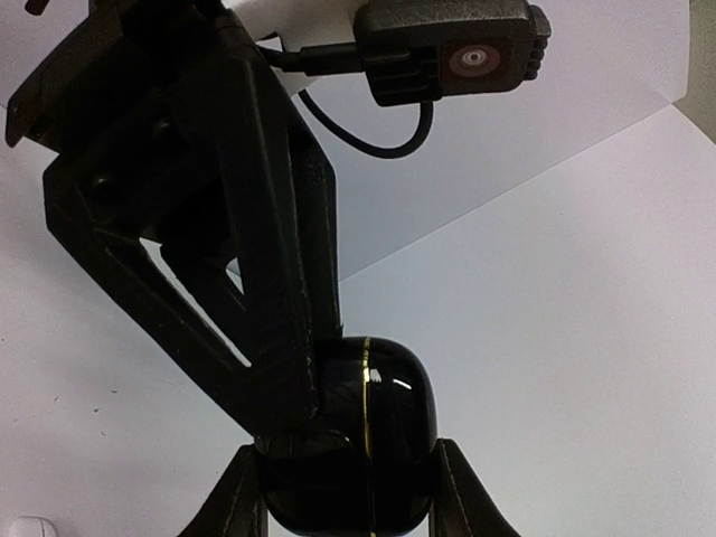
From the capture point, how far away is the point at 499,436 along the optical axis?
48.4 centimetres

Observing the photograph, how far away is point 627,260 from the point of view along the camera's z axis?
0.486 meters

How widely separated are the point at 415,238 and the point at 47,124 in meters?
0.680

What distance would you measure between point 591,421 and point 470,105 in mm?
474

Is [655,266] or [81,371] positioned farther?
[655,266]

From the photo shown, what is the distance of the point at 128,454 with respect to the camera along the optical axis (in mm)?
333

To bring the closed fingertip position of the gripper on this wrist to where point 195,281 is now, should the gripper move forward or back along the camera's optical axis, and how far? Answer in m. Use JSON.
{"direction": "forward", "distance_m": 0.030}

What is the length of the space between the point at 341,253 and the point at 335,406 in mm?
632

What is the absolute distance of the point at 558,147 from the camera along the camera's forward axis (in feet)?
1.951

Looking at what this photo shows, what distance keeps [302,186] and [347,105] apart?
0.406m

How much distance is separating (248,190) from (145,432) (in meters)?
0.418

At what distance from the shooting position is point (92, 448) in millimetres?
300

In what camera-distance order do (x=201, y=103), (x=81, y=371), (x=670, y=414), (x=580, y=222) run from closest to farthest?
(x=201, y=103) < (x=81, y=371) < (x=670, y=414) < (x=580, y=222)

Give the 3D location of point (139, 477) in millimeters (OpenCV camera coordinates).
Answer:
(-227, 224, 330)

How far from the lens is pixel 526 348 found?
1.717 feet

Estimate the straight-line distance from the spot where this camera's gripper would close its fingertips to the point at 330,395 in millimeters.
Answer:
26

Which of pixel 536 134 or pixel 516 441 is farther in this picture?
pixel 536 134

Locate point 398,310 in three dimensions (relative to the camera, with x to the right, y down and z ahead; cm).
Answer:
(8.6, 7.3, 67.7)

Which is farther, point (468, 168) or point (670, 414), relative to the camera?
point (468, 168)

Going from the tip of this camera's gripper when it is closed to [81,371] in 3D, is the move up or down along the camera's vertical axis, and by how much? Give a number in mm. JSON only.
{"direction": "down", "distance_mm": 57}

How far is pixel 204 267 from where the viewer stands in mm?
123

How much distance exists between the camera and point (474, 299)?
609mm

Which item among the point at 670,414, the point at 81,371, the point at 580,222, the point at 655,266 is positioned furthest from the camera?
the point at 580,222

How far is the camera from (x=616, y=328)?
45.6 cm

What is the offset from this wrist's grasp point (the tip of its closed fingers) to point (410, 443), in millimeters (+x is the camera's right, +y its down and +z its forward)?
(14, -12, -12)

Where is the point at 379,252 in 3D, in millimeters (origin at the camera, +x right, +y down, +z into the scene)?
(56, -32, 729)

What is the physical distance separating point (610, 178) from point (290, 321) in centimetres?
69.5
